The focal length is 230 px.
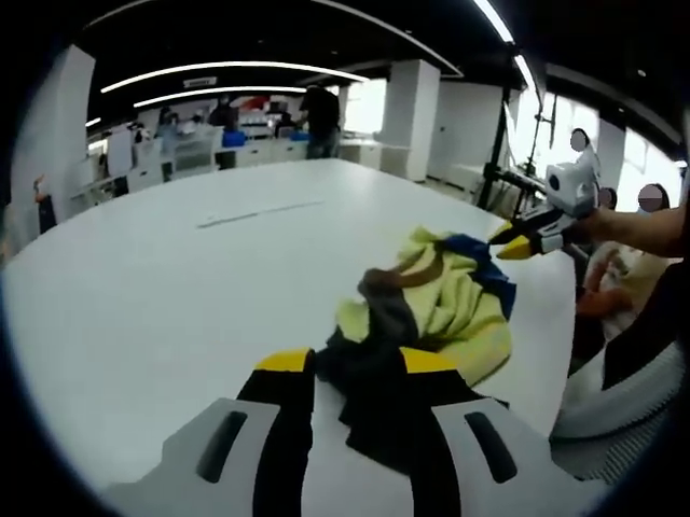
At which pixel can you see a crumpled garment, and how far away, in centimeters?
(437, 306), 21.8 centimeters

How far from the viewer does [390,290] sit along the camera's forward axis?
213mm

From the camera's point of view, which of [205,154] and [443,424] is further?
[205,154]

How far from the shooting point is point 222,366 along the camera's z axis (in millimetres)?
157

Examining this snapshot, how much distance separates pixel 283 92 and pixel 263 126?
1360mm

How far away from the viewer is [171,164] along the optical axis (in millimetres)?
1465

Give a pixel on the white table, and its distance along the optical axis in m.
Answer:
(163,279), 0.232 m

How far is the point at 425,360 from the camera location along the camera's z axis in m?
0.091

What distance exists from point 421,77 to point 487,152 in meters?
2.018

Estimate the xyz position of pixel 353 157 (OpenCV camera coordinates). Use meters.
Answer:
(-0.024, -1.287, 2.894)

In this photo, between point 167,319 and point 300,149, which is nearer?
point 167,319

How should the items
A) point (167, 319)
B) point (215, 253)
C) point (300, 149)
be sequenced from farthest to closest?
point (300, 149) > point (215, 253) > point (167, 319)

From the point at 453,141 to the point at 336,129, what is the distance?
3240 millimetres

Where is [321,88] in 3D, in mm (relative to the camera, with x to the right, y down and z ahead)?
(-361, -1801, 2015)

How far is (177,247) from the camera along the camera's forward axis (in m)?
0.302

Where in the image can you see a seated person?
(634,311)

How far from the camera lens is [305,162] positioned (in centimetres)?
101.5

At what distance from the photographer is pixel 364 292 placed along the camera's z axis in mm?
211

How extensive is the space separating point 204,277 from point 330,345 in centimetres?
19.9

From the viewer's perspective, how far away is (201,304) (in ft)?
0.700
